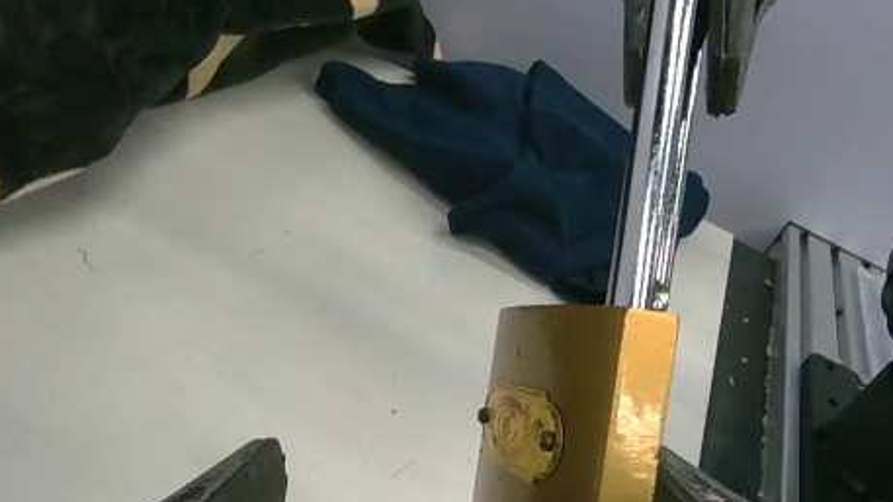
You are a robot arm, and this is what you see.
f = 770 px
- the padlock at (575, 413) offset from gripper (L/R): Right by 0.018 metres.
